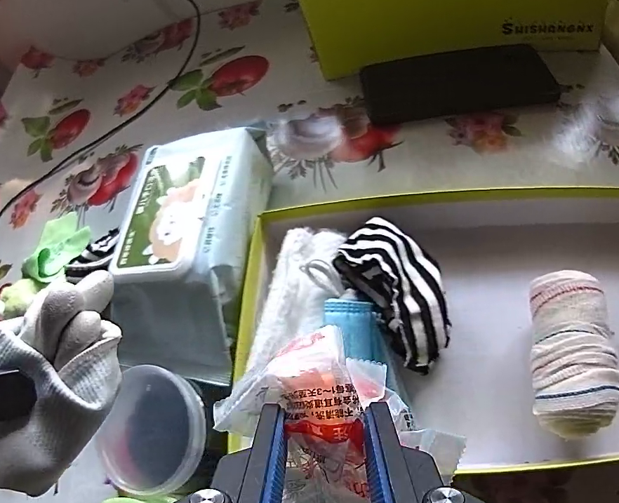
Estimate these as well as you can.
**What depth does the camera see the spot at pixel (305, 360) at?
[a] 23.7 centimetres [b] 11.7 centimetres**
b

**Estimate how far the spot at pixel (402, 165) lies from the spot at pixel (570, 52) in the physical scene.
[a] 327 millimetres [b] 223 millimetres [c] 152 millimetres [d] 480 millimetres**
b

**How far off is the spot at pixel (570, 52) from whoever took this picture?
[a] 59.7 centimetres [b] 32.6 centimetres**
b

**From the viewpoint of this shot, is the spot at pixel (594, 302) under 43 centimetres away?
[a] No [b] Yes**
b

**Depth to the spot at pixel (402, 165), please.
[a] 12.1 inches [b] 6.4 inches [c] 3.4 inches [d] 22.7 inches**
a

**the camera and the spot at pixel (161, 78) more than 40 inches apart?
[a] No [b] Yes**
a

